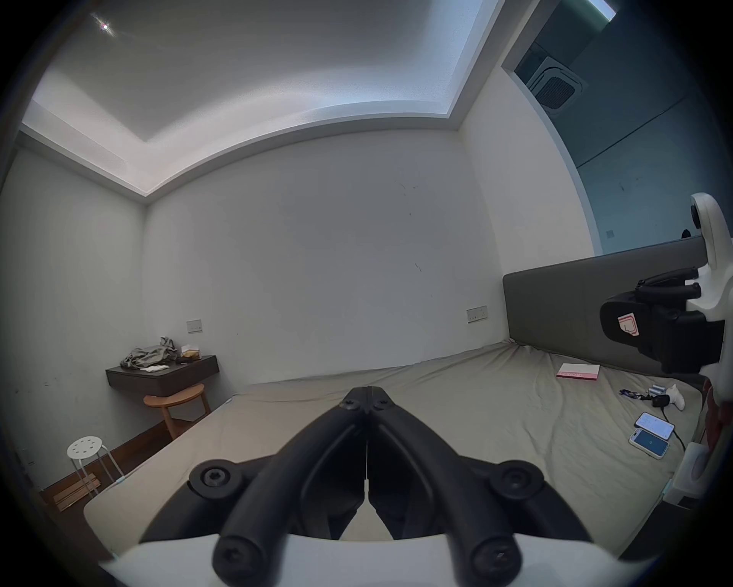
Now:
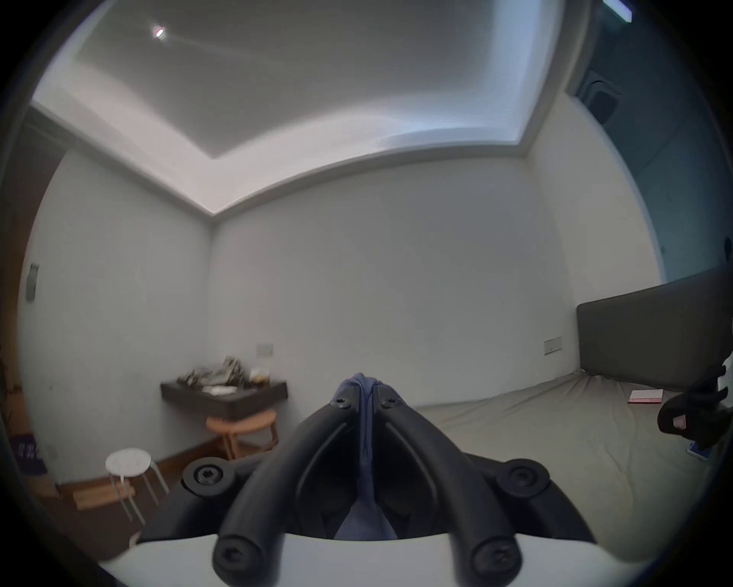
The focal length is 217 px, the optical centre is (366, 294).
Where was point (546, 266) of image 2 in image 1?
[470, 235]
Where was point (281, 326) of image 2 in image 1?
[207, 302]
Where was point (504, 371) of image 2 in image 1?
[424, 339]
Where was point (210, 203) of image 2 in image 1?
[143, 184]
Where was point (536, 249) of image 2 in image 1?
[459, 219]
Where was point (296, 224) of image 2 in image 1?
[221, 199]
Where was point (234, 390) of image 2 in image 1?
[167, 367]
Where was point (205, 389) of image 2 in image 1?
[142, 368]
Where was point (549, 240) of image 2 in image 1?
[475, 210]
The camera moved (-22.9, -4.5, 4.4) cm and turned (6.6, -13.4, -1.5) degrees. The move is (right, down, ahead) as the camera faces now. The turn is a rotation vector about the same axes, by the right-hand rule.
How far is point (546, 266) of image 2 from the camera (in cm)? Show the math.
Same point in image 1: (470, 235)
Lens distortion: too large to triangulate
Depth: about 125.5 cm
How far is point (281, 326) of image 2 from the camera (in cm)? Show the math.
Same point in image 1: (207, 302)
Lens distortion: too large to triangulate
Depth: about 162.5 cm
